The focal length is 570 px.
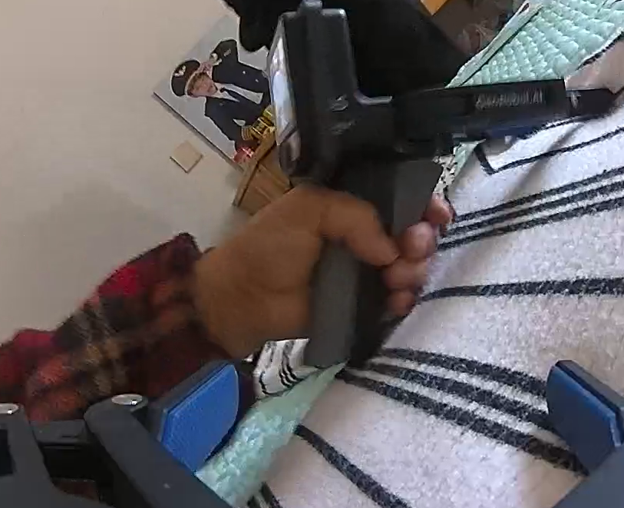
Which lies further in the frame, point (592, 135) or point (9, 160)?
point (9, 160)

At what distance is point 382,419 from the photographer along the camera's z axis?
23.5 centimetres

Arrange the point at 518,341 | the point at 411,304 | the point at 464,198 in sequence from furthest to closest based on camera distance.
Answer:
the point at 464,198, the point at 411,304, the point at 518,341

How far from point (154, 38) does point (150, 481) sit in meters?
2.151

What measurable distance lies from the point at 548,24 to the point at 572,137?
435 millimetres

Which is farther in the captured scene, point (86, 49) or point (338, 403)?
point (86, 49)

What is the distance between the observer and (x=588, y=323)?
0.511 feet

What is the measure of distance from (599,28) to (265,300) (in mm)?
341

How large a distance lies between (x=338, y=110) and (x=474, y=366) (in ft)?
0.466

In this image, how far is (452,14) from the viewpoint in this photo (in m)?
1.994

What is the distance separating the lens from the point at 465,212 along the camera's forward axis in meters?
0.343

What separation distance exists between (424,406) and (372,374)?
72 mm

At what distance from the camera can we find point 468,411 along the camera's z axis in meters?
0.181

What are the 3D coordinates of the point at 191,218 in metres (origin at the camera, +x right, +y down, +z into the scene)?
(-0.412, -0.117, 1.917)

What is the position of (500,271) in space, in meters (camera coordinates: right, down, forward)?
(0.082, 0.008, 0.241)

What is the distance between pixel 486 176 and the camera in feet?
1.165

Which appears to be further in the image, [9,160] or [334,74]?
[9,160]

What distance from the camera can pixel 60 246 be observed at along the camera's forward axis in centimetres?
177.8

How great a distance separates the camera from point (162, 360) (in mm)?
308

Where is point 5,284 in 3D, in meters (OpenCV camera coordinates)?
(-1.025, 0.108, 1.705)

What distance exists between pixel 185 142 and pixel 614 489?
1.989 meters

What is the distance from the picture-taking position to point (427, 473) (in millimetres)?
174

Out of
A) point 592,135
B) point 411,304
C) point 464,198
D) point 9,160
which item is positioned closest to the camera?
point 592,135
